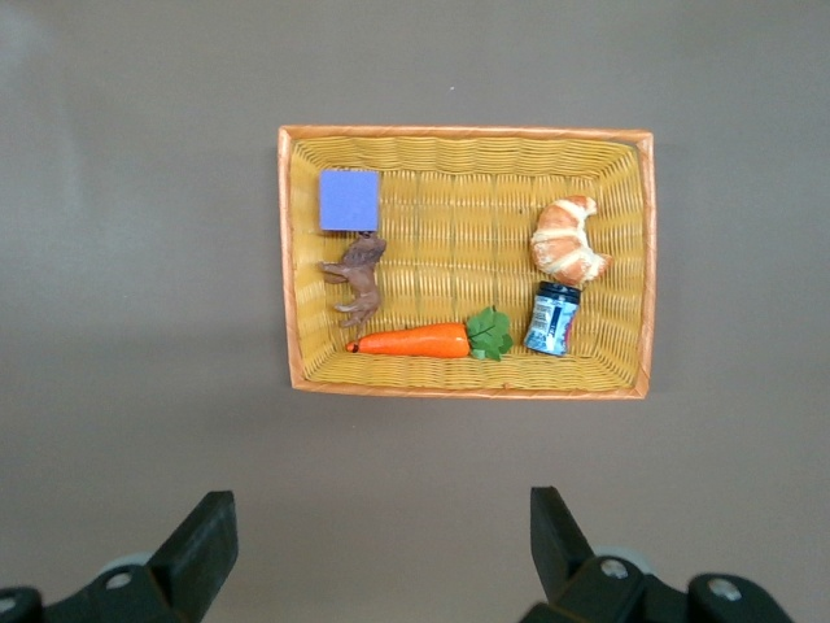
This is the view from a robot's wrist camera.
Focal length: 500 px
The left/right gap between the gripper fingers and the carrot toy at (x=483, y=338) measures 8.8 cm right.
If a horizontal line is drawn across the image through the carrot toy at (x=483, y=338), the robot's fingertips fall below it.
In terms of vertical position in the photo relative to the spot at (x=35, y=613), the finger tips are further up.
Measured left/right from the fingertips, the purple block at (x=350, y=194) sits 5.5 cm left.
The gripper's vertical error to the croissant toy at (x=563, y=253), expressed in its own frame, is 8.0 cm up.
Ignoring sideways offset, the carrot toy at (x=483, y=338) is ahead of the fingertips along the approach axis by 40.6 cm.
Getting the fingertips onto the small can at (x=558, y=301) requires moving 16.9 cm right, 2.7 cm up and 39.2 cm forward.
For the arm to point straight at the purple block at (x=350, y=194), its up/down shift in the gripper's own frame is 14.1 cm up.
